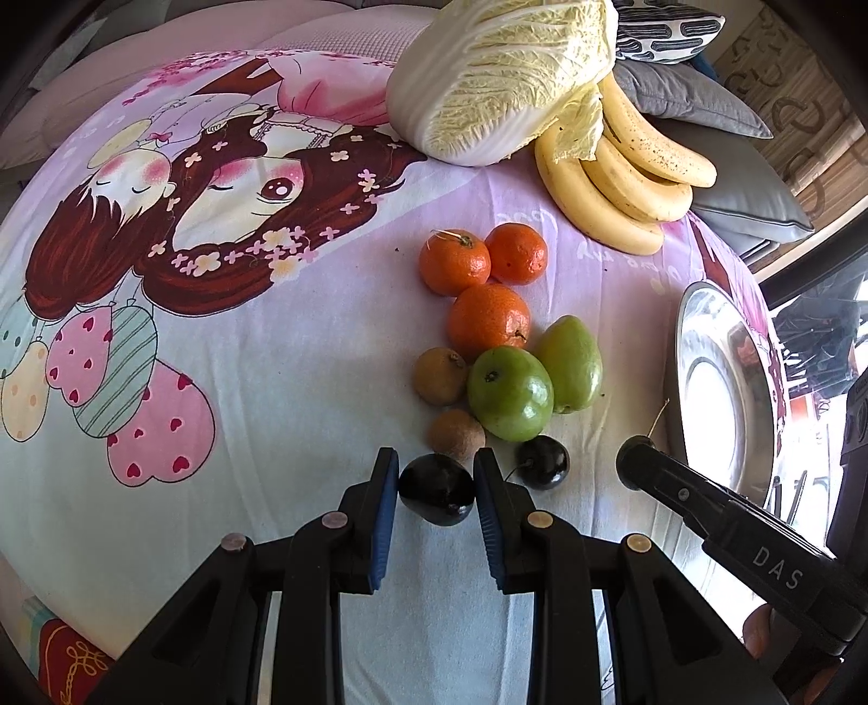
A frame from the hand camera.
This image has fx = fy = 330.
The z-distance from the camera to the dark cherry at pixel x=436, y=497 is 4.3 inches.
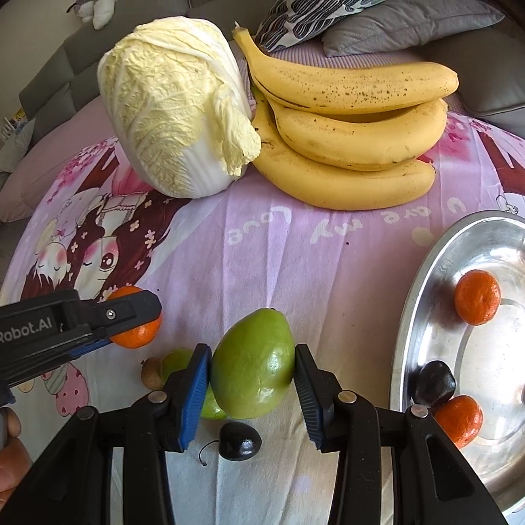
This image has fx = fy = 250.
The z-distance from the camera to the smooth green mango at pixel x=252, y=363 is 3.9 inches.
